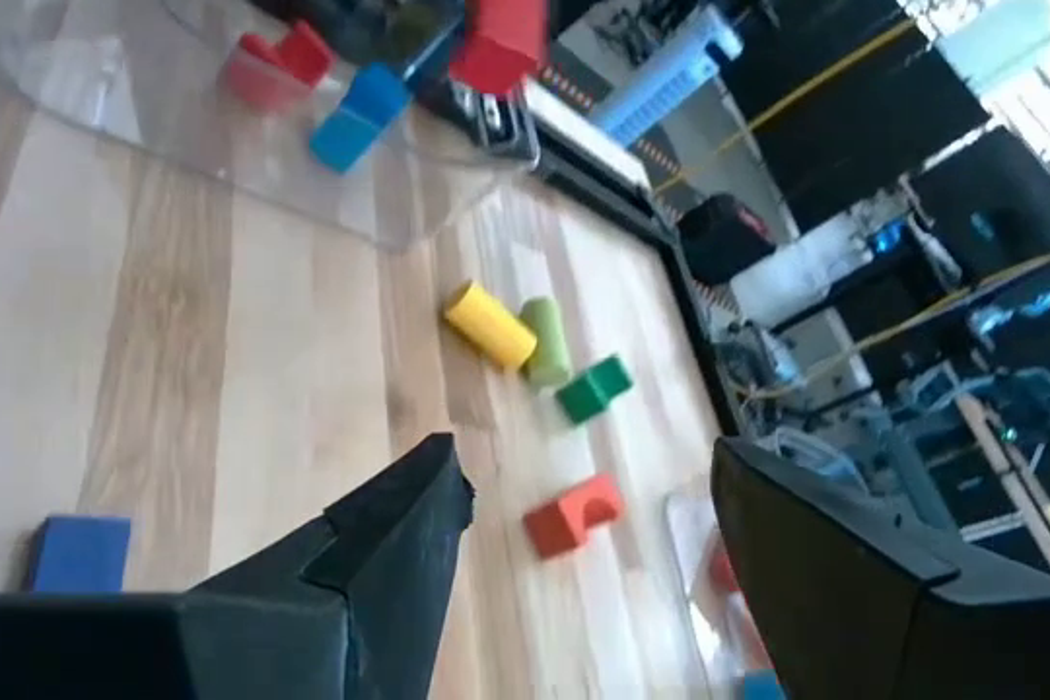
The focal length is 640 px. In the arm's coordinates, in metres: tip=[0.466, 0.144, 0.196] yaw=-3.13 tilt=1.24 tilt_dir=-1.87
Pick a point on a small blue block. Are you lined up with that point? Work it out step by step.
Small blue block: at (80, 555)
Where the gripper would land, going straight down: below the picture
Error right in the picture ≈ -0.051 m
Error up in the picture ≈ 0.030 m
Picture right, in the arm's axes = (cos(yaw), sin(yaw)) = (cos(-3.13), sin(-3.13)) = (-1.000, -0.012)
Picture up, in the arm's axes = (-sin(yaw), cos(yaw)) = (0.012, -1.000)
Move = error right × picture right + error up × picture up = -0.051 × (-1.000, -0.012) + 0.030 × (0.012, -1.000) = (0.051, -0.029) m
Goal = tip + move = (0.466, 0.144) + (0.051, -0.029) = (0.517, 0.115) m
Distance to move = √(0.051² + (-0.029)²) = 0.059 m
Lined up (within 0.02 m)? 0.059 ≥ 0.02, so no
